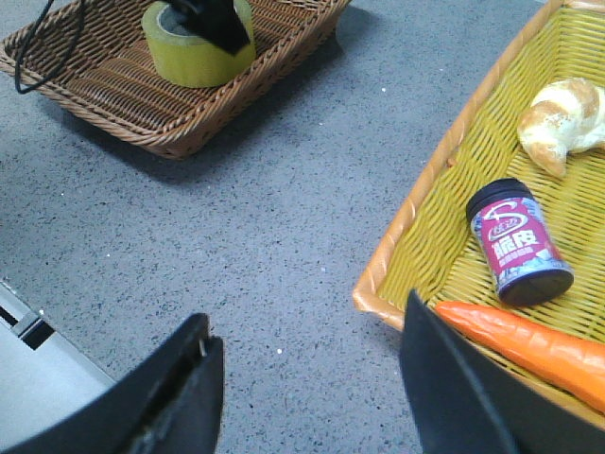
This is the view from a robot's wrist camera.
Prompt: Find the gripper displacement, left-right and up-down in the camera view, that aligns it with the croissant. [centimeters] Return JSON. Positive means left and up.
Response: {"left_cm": -20.7, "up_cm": 0.9}

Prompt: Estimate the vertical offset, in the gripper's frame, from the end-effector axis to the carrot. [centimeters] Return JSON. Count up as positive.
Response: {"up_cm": -10.3}

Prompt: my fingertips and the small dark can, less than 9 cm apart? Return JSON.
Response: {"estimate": false}

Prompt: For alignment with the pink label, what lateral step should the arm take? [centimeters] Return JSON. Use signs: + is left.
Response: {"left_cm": -13.7}

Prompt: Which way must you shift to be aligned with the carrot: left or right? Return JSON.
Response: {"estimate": "right"}

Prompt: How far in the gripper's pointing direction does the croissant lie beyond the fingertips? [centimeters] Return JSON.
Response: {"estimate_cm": 28.3}

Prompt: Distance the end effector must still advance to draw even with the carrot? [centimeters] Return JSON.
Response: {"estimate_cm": 12.7}

